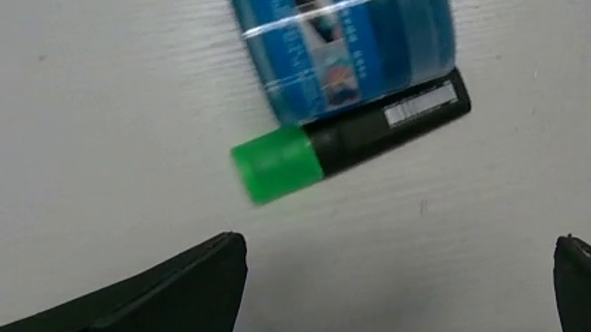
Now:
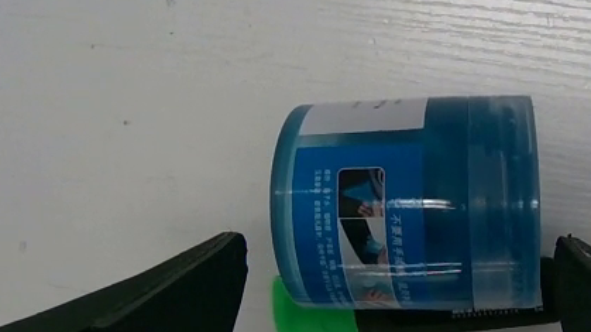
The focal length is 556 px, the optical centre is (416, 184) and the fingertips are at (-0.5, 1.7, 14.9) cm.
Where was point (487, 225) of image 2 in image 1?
[411, 3]
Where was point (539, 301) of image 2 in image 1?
[453, 64]
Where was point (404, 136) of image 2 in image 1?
out of view
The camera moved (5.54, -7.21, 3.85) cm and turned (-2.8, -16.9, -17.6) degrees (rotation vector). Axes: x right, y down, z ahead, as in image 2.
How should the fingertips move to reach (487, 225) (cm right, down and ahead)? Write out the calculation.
In image 1: (411, 3)
Lens distortion: small
Corrected for the turn = (411, 3) rotated by (2.8, 16.9, 17.6) degrees = (643, -5)
Parallax in y = -5 - 225 = -230 px
Pixels from centre = -5 - 184 = -189 px
Depth = (focal length * move down - pixels from centre * move ahead) / parallax = (556 * (-7.21) - (-189) * 3.85) / (-230) = (-4008.76 - (-727.65)) / (-230) = -3281.11 / (-230) = 14.3 cm
Right of the camera = (x - centre x) * depth / focal length = (487 - 416) * 14.3 / 556 = 1.8 cm
Down from the camera = (y - centre y) * depth / focal length = (225 - 184) * 14.3 / 556 = 1.1 cm
From the fingertips = (right, down, depth) - fingertips = (1.8, 1.1, 14.3) - (-0.5, 1.7, 14.9) = (2.3, -0.6, -0.6) cm
Between the fingers? maybe
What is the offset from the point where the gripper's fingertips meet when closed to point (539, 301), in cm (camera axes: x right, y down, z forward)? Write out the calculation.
In image 1: (453, 64)
Lens distortion: small
Corrected for the turn = (453, 64) rotated by (2.8, 16.9, 17.6) degrees = (669, 70)
Parallax in y = 70 - 301 = -231 px
Pixels from centre = 70 - 184 = -114 px
Depth = (focal length * move down - pixels from centre * move ahead) / parallax = (556 * (-7.21) - (-114) * 3.85) / (-231) = (-4008.76 - (-438.9)) / (-231) = -3569.86 / (-231) = 15.5 cm
Right of the camera = (x - centre x) * depth / focal length = (539 - 416) * 15.5 / 556 = 3.4 cm
Down from the camera = (y - centre y) * depth / focal length = (301 - 184) * 15.5 / 556 = 3.3 cm
From the fingertips = (right, down, depth) - fingertips = (3.4, 3.3, 15.5) - (-0.5, 1.7, 14.9) = (3.9, 1.6, 0.6) cm
Between the fingers? maybe
